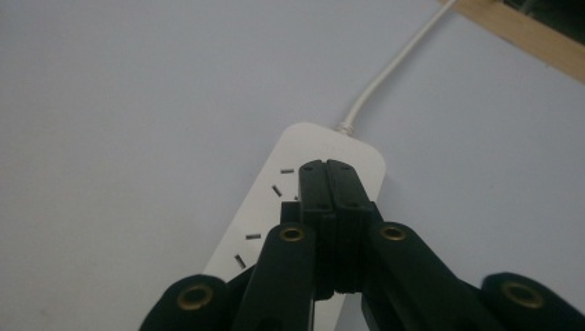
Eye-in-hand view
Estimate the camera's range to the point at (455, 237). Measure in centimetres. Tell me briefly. 19.3 cm.
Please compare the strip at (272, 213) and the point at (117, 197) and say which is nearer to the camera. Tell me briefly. The strip at (272, 213) is in front.
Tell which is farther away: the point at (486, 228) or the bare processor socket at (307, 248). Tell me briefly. I can't answer that: there isn't a bare processor socket in the photo.
